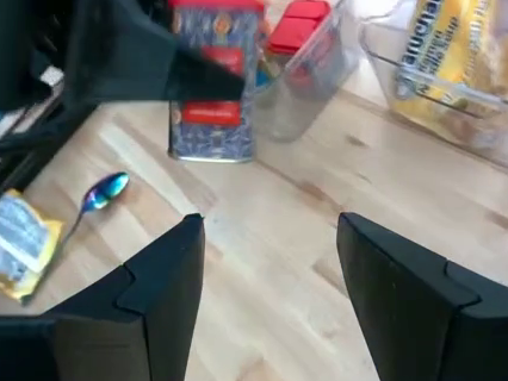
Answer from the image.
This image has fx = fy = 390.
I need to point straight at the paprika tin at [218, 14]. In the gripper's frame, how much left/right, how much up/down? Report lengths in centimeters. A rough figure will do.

Left 2 centimeters; up 6 centimeters

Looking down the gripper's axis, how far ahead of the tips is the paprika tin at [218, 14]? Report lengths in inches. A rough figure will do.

4 inches

